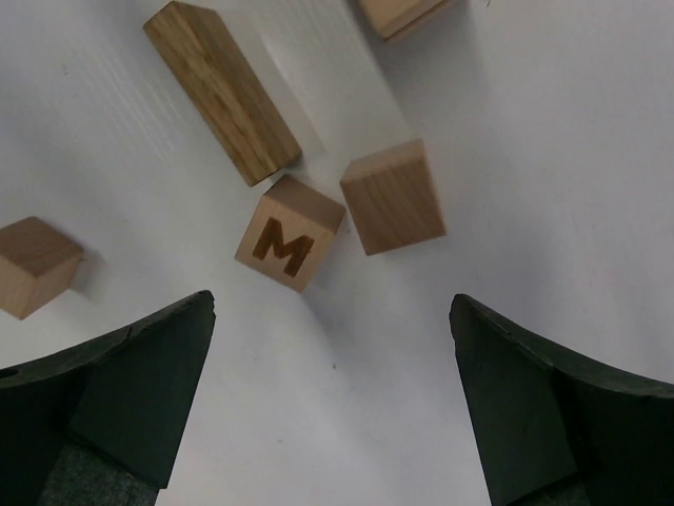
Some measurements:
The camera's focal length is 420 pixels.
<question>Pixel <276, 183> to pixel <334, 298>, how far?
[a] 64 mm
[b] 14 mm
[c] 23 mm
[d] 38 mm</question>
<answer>[a]</answer>
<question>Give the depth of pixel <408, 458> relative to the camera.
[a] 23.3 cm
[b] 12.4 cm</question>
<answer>[a]</answer>
